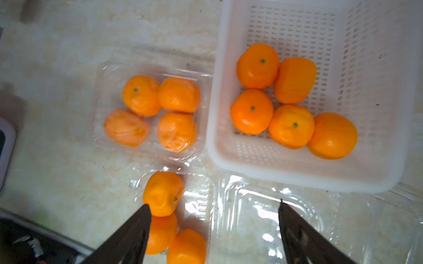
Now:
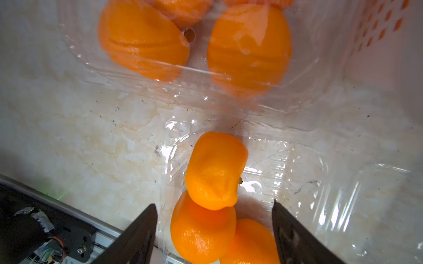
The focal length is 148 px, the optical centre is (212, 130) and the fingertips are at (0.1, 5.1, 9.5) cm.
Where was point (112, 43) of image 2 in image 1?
[111, 132]
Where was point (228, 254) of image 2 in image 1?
[170, 249]
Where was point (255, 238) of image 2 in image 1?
[188, 239]
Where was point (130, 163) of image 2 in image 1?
[111, 195]
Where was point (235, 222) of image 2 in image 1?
[175, 228]
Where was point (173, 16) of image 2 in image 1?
[140, 116]
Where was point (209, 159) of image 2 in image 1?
[155, 185]
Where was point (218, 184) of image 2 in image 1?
[158, 199]
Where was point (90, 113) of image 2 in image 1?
[88, 161]
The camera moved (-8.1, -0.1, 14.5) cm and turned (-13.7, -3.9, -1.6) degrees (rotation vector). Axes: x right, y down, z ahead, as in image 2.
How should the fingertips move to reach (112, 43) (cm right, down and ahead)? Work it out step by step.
In image 1: (111, 132)
Lens distortion: small, but non-square pixels can throw off triangulation
Estimated depth ≈ 11.9 cm
Right of the camera ≈ -8.1 cm
Down from the camera ≈ -6.5 cm
From the fingertips = (right, down, depth) − fingertips = (-8.1, -6.5, 11.9) − (0.1, 5.1, 9.5) = (-8.2, -11.6, 2.4) cm
Between the fingers? no
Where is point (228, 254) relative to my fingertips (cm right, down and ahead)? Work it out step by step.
In image 1: (170, 249)
Lens distortion: small
Corrected for the turn = (170, 249) rotated by (13.7, 3.9, 1.6) degrees = (183, 197)
Shift in y = 197 − 254 = -57 px
Pixels from centre = 197 − 130 = 67 px
Depth = (focal length × move down − pixels from centre × move ahead) / shift = (148 × (-0.1) − 67 × 14.5) / (-57) = (-14.8 − 971.5) / (-57) = -986.3 / (-57) = 17.3 cm
Right of the camera ≈ 1.8 cm
Down from the camera ≈ 13.6 cm
From the fingertips = (right, down, depth) − fingertips = (1.8, 13.6, 17.3) − (0.1, 5.1, 9.5) = (1.7, 8.5, 7.8) cm
Between the fingers? no
